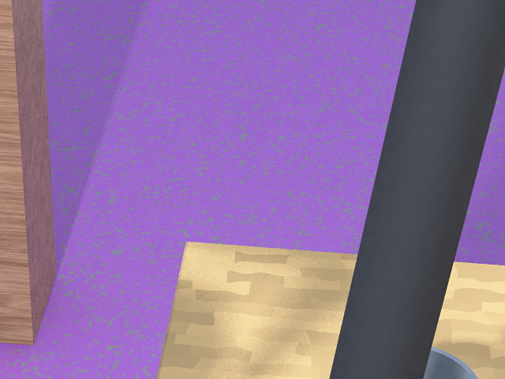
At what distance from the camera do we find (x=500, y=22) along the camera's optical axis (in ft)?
2.056

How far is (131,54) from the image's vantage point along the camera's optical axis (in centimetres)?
329.8

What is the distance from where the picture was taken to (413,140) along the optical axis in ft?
2.135

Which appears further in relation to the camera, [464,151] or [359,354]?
[359,354]

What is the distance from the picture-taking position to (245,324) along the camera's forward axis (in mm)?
1115

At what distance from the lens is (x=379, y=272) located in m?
0.681

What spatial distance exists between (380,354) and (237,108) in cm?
245.0

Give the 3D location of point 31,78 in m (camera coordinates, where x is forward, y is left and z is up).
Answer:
(2.375, 0.316, 0.159)

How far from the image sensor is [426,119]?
2.116 ft

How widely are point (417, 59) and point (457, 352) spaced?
48.7 cm

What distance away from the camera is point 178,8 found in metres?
3.464

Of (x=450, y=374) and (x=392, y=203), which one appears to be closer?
(x=392, y=203)

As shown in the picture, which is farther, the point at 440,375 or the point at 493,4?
the point at 440,375

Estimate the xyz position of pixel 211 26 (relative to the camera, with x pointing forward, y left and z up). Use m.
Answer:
(3.401, 0.083, 0.335)

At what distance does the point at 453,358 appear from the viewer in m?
0.923

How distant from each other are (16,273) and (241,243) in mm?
458

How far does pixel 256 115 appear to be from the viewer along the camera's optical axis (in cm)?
311.4

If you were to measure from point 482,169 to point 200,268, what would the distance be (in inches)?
73.70

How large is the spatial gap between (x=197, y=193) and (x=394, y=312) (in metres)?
2.213

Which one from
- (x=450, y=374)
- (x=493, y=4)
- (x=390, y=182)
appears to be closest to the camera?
(x=493, y=4)

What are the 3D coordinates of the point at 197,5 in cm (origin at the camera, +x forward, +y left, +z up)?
(347.5, 11.5, 38.5)

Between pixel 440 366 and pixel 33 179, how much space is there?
1574 millimetres

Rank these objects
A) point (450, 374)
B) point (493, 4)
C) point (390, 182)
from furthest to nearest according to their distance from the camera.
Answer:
point (450, 374), point (390, 182), point (493, 4)
